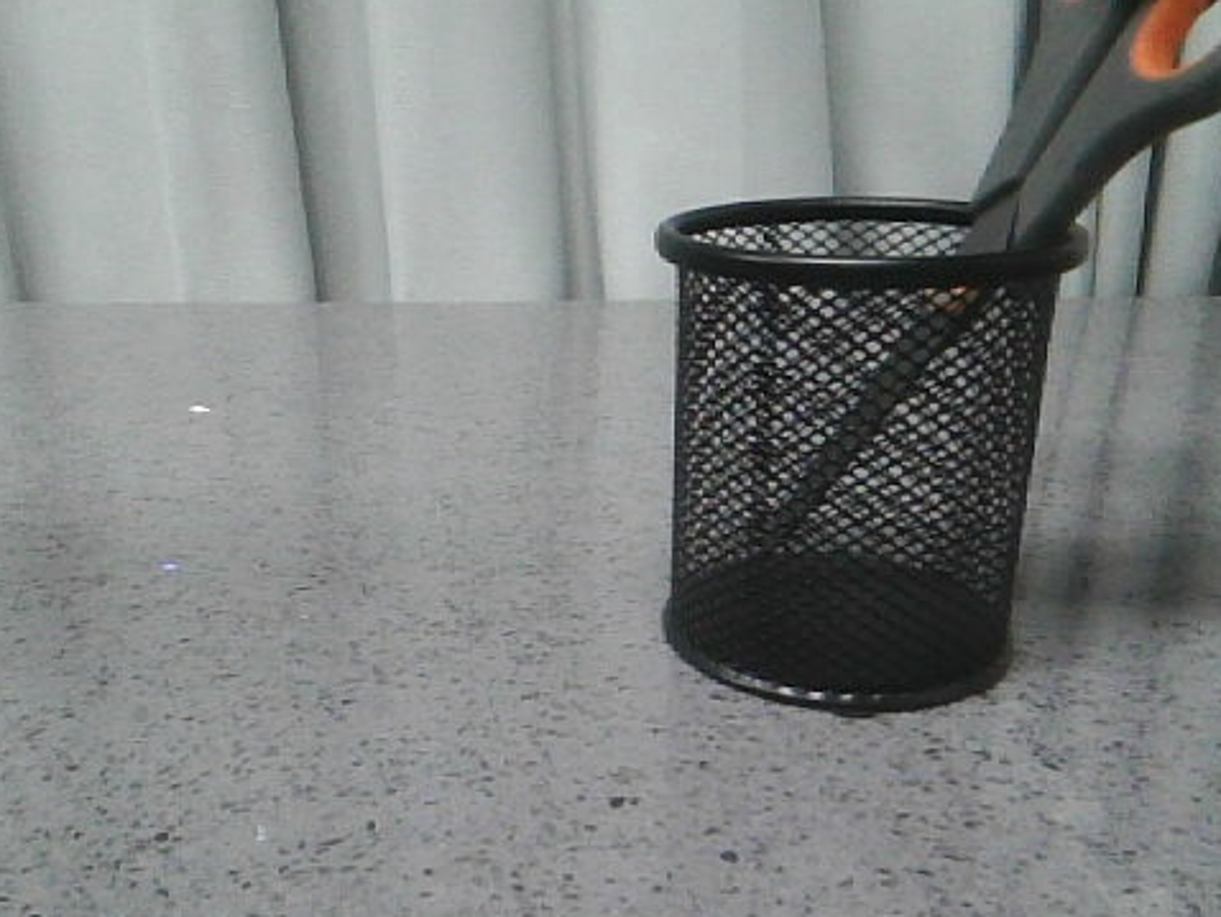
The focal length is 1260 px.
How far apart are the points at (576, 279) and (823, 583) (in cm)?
49.8
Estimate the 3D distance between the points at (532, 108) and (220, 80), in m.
0.157
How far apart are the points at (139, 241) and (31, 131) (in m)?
0.078
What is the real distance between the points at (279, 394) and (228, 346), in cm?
3.7
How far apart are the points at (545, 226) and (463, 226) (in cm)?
4.4
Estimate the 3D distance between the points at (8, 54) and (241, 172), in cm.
15.1
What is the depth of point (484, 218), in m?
0.656
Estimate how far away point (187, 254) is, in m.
0.662
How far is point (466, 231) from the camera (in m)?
0.658
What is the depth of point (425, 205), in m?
0.651
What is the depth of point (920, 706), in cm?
27.0
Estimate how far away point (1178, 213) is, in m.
0.680
